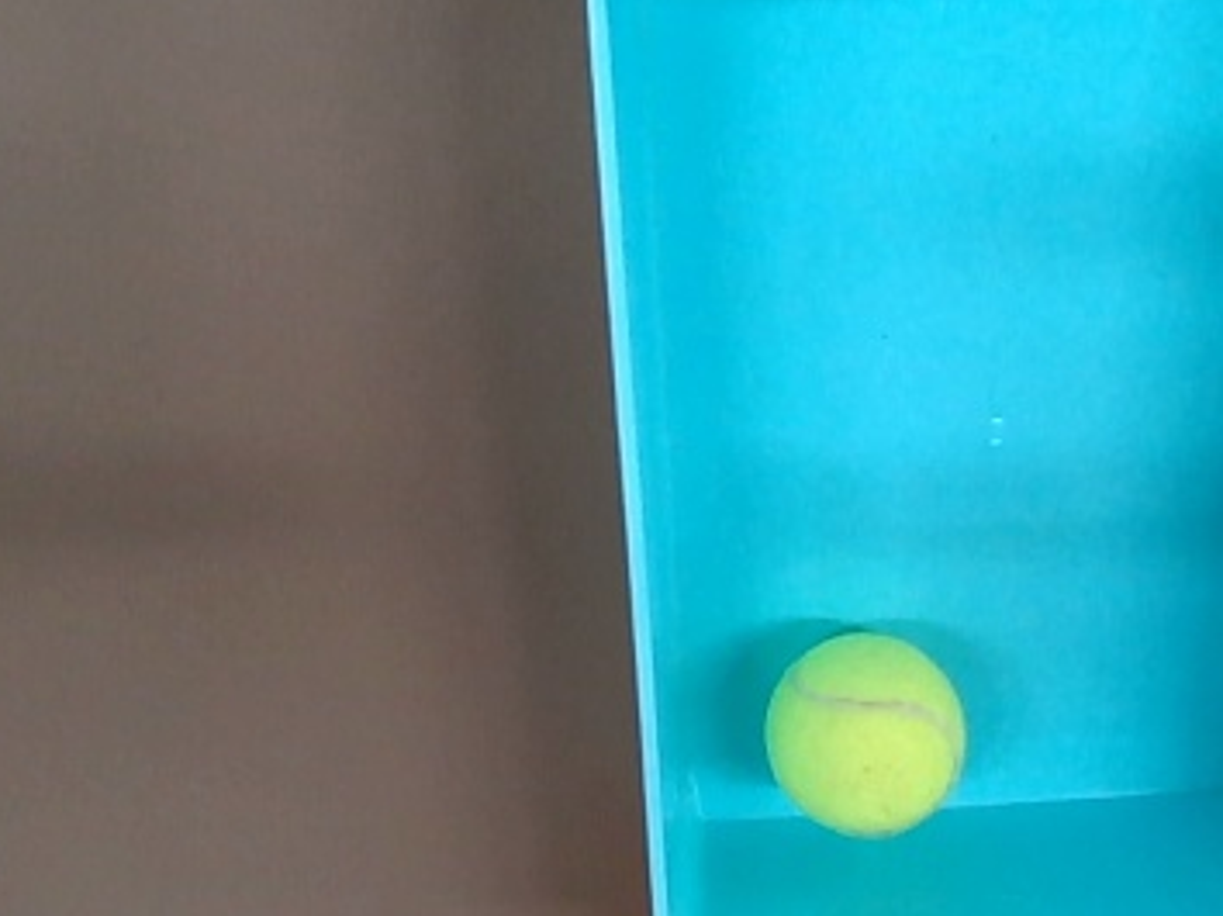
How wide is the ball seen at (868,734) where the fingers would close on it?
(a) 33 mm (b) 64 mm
b
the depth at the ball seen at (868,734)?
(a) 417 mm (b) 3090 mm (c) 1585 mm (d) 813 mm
a
